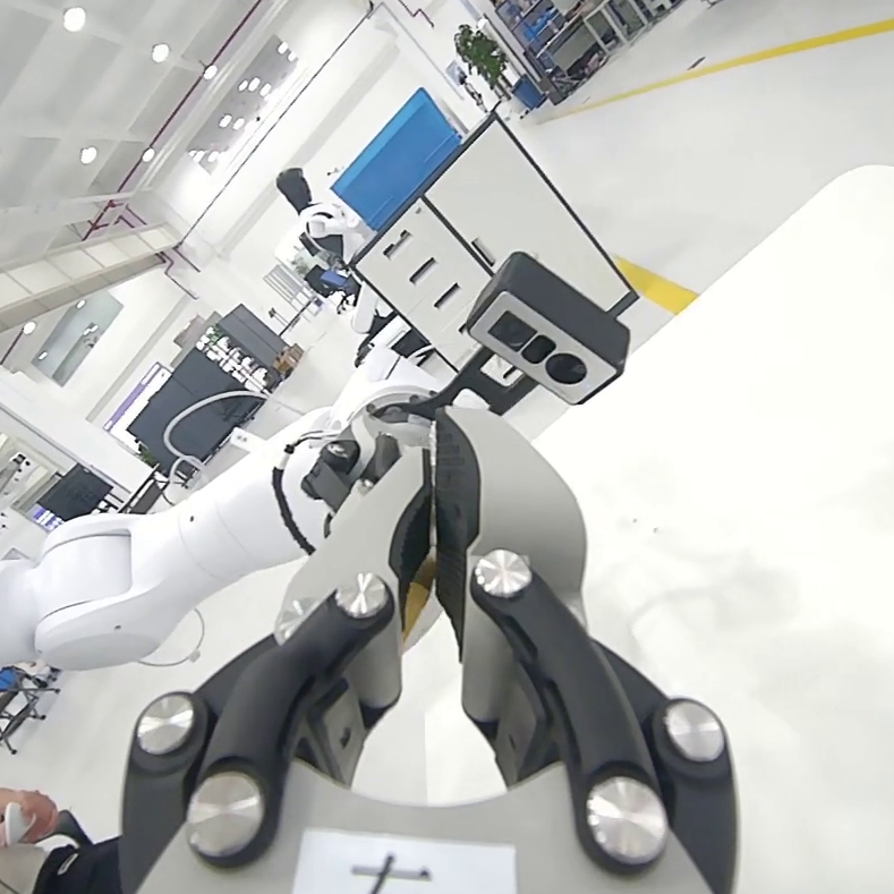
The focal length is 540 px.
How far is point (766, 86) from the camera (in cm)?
251.6
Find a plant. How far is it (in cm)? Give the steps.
Pixel: (476, 48)
Edges: (458, 30), (503, 76)
Span in pixels = √((503 - 458)² + (76 - 30)²) = 64 px
True span ≈ 67.5 cm
Distance from the camera = focal length × true span / span in pixels = 540 × 67.5 / 64 = 569.5 cm
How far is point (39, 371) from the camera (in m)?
5.915
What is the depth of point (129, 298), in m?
5.950
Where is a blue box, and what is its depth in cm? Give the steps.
Pixel: (416, 143)
Edges: (353, 210), (442, 113)
Span in pixels = √((442 - 353)² + (210 - 113)²) = 132 px
True span ≈ 44.5 cm
Distance from the camera = focal length × true span / span in pixels = 540 × 44.5 / 132 = 182.0 cm
